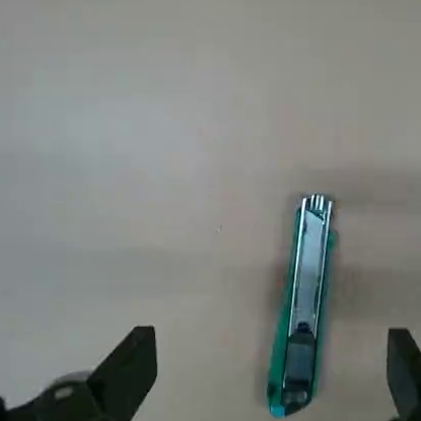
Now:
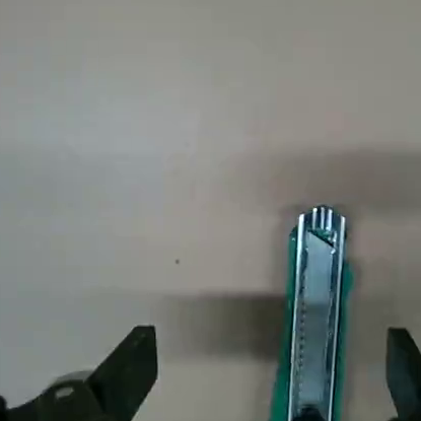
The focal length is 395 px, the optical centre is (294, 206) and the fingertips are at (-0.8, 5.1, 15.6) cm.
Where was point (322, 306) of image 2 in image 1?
[313, 267]
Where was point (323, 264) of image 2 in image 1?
[316, 234]
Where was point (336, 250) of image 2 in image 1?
[324, 223]
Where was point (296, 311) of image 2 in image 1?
[297, 272]
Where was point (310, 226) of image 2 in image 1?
[309, 207]
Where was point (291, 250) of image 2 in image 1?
[296, 225]
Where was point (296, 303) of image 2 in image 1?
[297, 266]
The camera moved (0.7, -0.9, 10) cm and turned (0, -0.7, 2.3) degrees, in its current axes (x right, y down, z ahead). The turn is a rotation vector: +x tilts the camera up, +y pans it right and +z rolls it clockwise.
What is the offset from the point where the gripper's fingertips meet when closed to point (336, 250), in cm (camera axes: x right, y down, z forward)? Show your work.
In image 1: (324, 223)
Lens distortion: small
With the camera's turn undone = (324, 223) rotated by (0, 0.7, -2.3) degrees = (330, 222)
Disparity in y = 222 - 250 = -28 px
Pixels from centre = 222 - 206 = 16 px
Depth = (focal length * move down - pixels from centre * move ahead) / disparity = (395 * (-0.9) - 16 * 10) / (-28) = (-355.5 - 160) / (-28) = -515.5 / (-28) = 18.4 cm
Right of the camera = (x - centre x) * depth / focal length = (336 - 294) * 18.4 / 395 = 2.0 cm
Down from the camera = (y - centre y) * depth / focal length = (250 - 206) * 18.4 / 395 = 2.0 cm
Offset = (right, down, depth) - fingertips = (2.0, 2.0, 18.4) - (-0.8, 5.1, 15.6) = (2.8, -3.1, 2.8) cm
If I closed now, would that point be between the fingertips? no
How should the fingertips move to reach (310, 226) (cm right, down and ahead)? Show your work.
In image 1: (309, 207)
Lens distortion: small
With the camera's turn undone = (309, 207) rotated by (0, 0.7, -2.3) degrees = (314, 206)
Disparity in y = 206 - 226 = -20 px
Pixels from centre = 206 - 206 = 0 px
Depth = (focal length * move down - pixels from centre * move ahead) / disparity = (395 * (-0.9) - 0 * 10) / (-20) = (-355.5 - 0) / (-20) = -355.5 / (-20) = 17.8 cm
Right of the camera = (x - centre x) * depth / focal length = (310 - 294) * 17.8 / 395 = 0.7 cm
Down from the camera = (y - centre y) * depth / focal length = (226 - 206) * 17.8 / 395 = 0.9 cm
Offset = (right, down, depth) - fingertips = (0.7, 0.9, 17.8) - (-0.8, 5.1, 15.6) = (1.5, -4.2, 2.2) cm
If I closed now, would that point be between the fingertips? no
